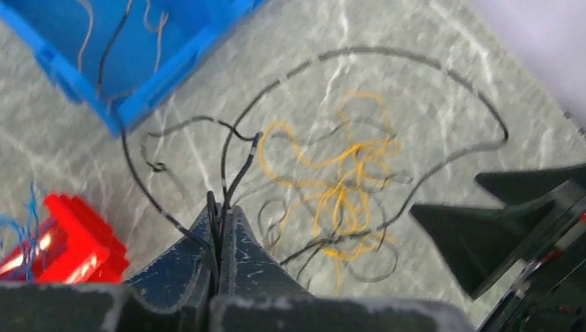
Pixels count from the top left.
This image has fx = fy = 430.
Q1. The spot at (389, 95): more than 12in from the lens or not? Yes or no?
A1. Yes.

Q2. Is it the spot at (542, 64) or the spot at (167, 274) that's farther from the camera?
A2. The spot at (542, 64).

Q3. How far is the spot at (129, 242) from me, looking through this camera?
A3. 16.1in.

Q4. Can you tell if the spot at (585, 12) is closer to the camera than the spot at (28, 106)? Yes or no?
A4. No.

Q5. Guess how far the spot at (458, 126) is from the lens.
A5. 21.6in.

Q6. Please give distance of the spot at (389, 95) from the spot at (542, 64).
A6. 9.2in.

